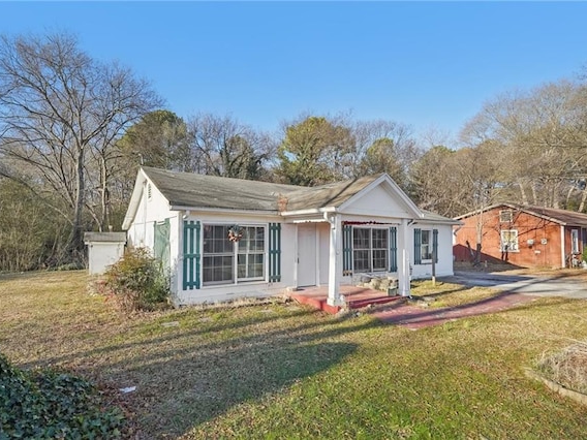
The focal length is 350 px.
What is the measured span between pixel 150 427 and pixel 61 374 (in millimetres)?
1637

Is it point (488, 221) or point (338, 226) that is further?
point (488, 221)

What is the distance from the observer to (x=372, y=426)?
3563 mm

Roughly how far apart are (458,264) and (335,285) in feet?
59.1

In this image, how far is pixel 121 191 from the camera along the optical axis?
2660cm

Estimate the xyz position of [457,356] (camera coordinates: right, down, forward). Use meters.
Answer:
(2.70, 2.26, 5.72)

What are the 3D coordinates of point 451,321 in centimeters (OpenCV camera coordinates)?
(364, 235, 798)

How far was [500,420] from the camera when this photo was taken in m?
3.71

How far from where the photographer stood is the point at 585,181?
2809 centimetres

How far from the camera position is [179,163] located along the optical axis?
94.0 ft

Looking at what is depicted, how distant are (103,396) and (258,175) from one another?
26955 millimetres

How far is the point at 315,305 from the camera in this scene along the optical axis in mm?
9158

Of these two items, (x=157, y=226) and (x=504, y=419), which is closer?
(x=504, y=419)

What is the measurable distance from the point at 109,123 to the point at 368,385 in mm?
24510

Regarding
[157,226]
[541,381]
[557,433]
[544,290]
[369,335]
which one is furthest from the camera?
[544,290]

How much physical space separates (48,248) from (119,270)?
14724 millimetres

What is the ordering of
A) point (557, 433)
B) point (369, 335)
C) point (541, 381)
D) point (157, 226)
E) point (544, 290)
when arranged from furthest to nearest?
1. point (544, 290)
2. point (157, 226)
3. point (369, 335)
4. point (541, 381)
5. point (557, 433)

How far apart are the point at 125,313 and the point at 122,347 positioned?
261 centimetres

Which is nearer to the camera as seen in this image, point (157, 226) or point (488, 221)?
point (157, 226)

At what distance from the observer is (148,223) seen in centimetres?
1152

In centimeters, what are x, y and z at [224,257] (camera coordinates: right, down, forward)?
(-192, 105, 963)

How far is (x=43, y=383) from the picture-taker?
12.4 feet

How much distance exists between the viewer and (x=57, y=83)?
2133cm
